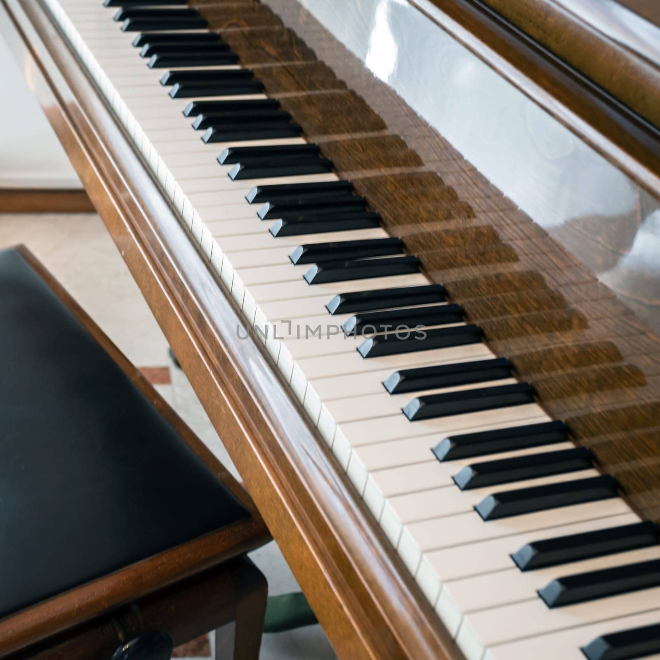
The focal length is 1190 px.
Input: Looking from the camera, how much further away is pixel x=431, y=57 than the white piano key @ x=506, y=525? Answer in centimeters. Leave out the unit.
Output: 11.7
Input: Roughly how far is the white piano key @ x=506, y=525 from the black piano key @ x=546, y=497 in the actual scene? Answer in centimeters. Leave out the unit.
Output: 3.5
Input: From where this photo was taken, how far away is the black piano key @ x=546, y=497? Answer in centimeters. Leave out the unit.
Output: 77.9
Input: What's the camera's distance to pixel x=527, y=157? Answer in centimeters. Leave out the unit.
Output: 81.0
